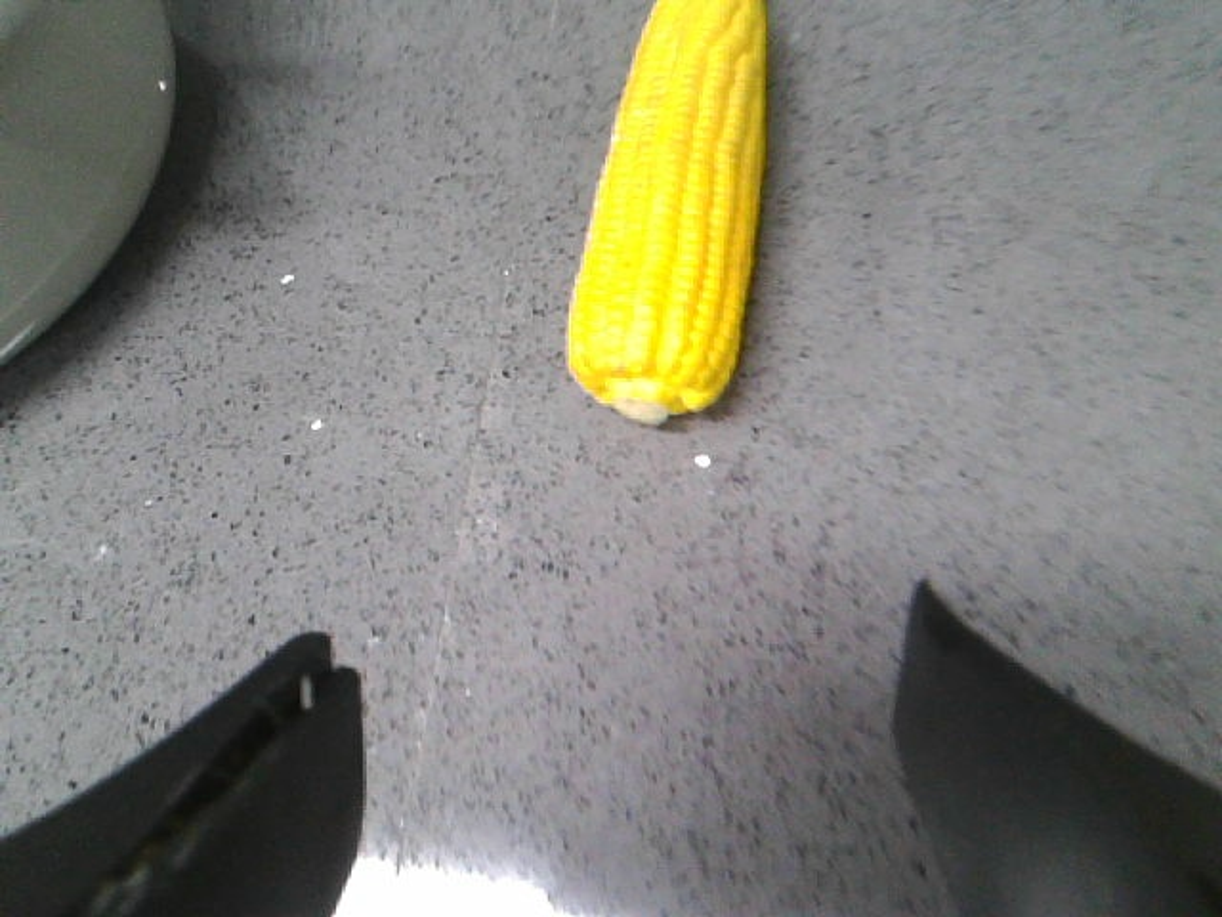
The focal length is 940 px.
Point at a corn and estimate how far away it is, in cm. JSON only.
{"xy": [678, 211], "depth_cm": 27.4}
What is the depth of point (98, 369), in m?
0.330
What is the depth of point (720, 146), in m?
0.284
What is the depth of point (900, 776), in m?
0.253
